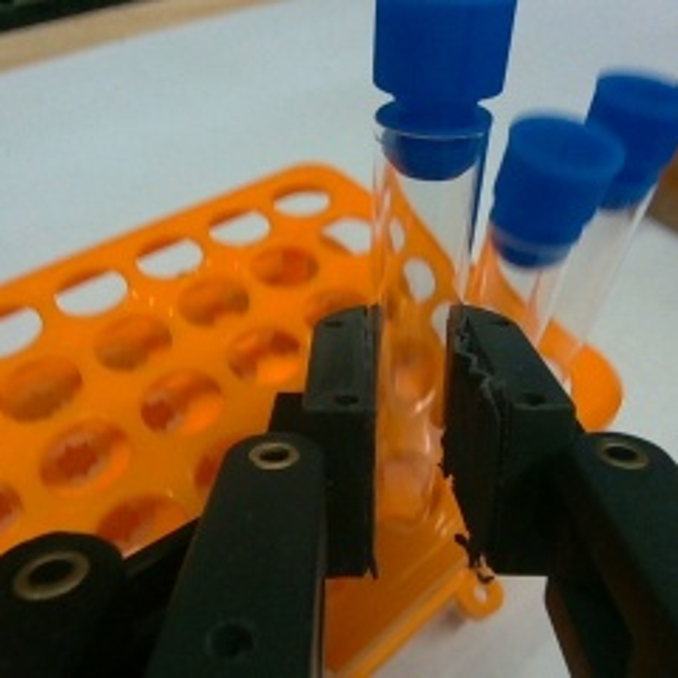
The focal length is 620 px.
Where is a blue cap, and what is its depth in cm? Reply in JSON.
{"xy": [645, 105], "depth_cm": 9.6}
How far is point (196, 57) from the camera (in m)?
0.355
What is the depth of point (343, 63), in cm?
36.1
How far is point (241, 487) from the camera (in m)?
0.066
